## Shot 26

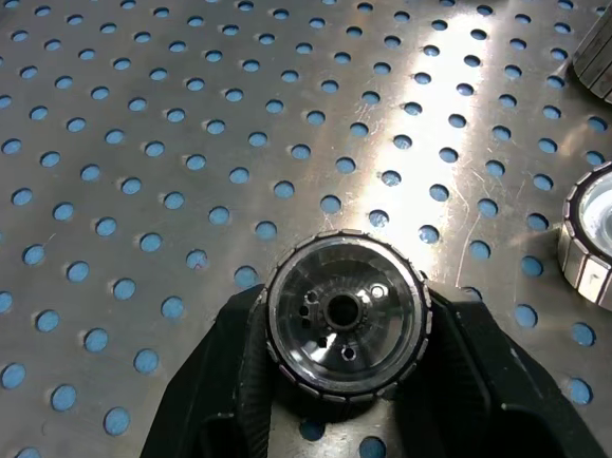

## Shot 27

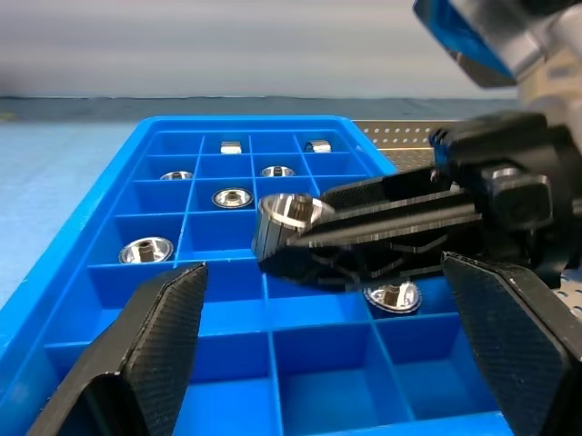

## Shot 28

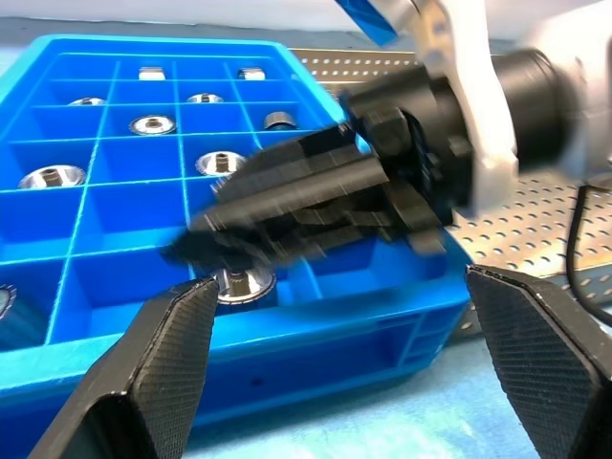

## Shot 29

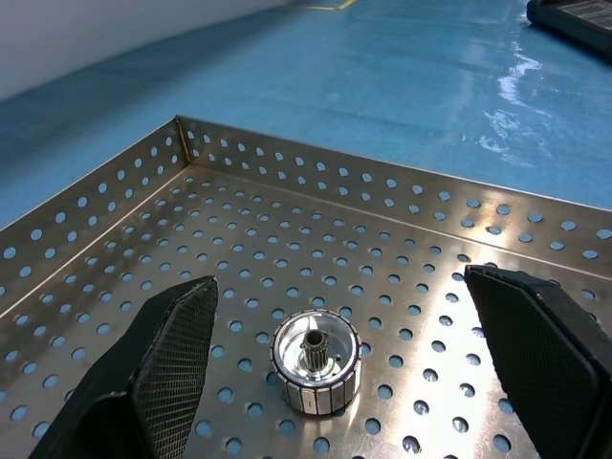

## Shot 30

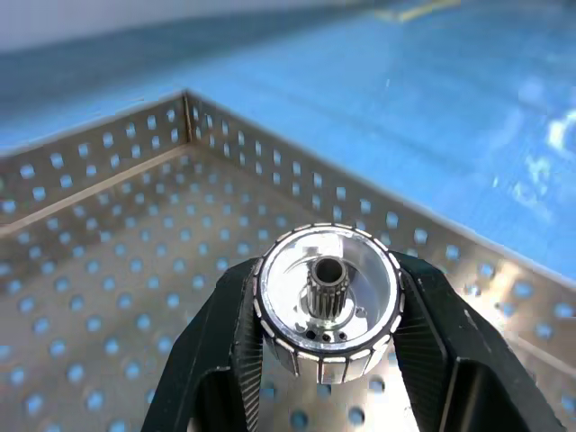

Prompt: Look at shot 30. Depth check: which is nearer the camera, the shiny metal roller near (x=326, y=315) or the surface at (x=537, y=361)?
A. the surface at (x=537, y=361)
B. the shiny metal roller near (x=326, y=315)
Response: B. the shiny metal roller near (x=326, y=315)

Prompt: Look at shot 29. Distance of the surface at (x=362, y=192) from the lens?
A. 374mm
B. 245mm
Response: B. 245mm

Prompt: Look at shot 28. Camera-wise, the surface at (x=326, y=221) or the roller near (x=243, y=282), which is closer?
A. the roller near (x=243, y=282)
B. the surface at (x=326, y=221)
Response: B. the surface at (x=326, y=221)

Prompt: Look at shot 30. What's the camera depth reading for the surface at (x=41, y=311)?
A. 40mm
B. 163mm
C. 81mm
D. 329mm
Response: B. 163mm

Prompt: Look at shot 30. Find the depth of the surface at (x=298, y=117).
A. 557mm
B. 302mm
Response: B. 302mm

